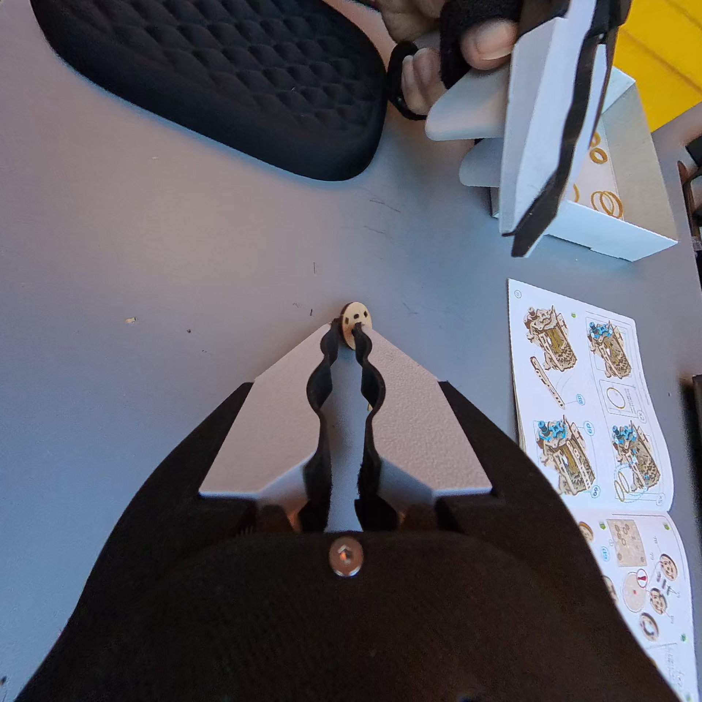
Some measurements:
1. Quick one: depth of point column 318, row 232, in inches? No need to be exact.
Maybe 7 inches.
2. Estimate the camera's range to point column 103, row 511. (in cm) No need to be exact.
I'd say 12 centimetres.
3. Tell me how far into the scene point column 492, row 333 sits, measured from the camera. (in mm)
204 millimetres or so.
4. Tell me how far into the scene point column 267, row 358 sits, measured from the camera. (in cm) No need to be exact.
15 centimetres or so.
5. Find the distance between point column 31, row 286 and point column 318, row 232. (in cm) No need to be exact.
It comes to 13 centimetres.
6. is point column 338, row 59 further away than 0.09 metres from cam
Yep
